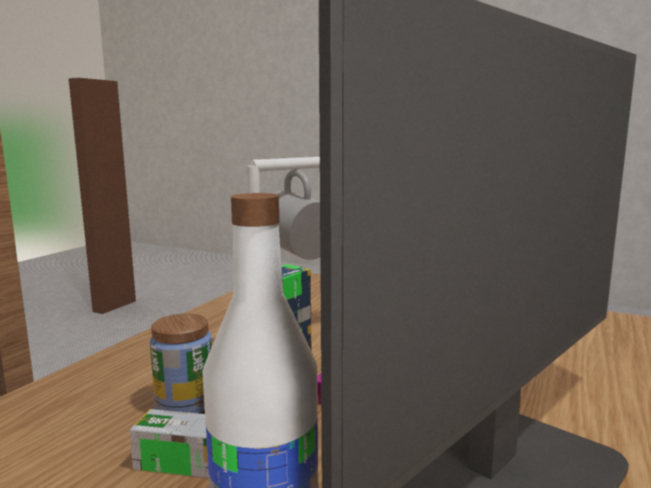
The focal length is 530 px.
The z-distance from the camera to the surface at (x=598, y=304) is 66 cm.
In this photo, of the bottle near (x=259, y=368) and the jar near (x=180, y=362), the more distant one is the jar.
Of the surface at (x=612, y=248) and the surface at (x=399, y=459), the one with the larger depth is the surface at (x=612, y=248).
Along the camera's viewing axis, the surface at (x=143, y=380) is 74 cm out.
The 3D distance between the bottle near (x=259, y=368) and the surface at (x=612, y=248) comes to 53 cm.
